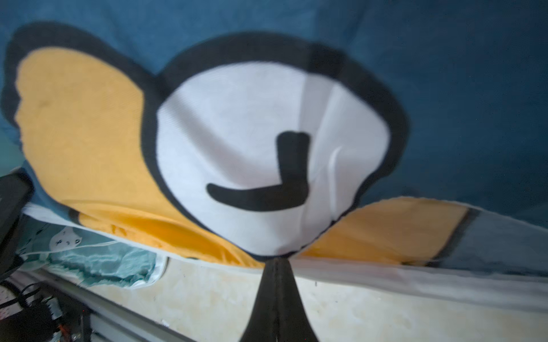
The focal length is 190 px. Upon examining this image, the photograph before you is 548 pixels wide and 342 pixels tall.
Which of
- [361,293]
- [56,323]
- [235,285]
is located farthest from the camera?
[56,323]

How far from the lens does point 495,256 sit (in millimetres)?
109

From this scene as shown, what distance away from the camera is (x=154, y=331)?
0.235 metres

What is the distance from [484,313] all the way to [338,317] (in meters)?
0.086

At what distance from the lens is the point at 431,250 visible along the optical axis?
0.395 ft

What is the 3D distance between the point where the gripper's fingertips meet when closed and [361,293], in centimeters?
8.4

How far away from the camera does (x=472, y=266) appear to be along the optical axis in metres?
0.114

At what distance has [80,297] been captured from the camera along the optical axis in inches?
12.18

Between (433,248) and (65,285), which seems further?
(65,285)

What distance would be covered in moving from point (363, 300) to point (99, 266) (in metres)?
0.354

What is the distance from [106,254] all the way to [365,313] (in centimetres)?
33.8

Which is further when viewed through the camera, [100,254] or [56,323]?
[56,323]

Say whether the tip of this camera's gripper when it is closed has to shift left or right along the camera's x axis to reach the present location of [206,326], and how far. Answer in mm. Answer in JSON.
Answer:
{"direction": "left", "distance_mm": 72}

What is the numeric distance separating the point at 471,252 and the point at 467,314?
3.6cm

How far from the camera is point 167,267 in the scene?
0.226 m

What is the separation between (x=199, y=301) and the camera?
206 mm

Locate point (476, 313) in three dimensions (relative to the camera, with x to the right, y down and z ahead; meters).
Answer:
(0.122, 0.081, 0.115)

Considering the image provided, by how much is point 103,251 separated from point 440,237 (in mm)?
395

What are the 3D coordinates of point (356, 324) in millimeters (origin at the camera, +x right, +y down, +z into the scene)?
(61, 106, 140)

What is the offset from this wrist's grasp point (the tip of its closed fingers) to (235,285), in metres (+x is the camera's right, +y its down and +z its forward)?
(-0.037, 0.055, 0.091)

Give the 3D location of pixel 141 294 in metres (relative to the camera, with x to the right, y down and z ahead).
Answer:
(-0.171, 0.152, 0.248)

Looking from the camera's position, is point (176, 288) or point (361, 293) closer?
point (361, 293)

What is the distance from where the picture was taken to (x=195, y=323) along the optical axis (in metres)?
0.209

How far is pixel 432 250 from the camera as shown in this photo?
0.120 metres

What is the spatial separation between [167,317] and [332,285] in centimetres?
20.7

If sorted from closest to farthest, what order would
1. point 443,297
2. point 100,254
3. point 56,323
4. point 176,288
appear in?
1. point 443,297
2. point 176,288
3. point 100,254
4. point 56,323

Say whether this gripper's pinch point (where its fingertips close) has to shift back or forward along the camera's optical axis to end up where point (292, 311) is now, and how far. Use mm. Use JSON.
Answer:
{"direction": "back", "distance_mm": 31}
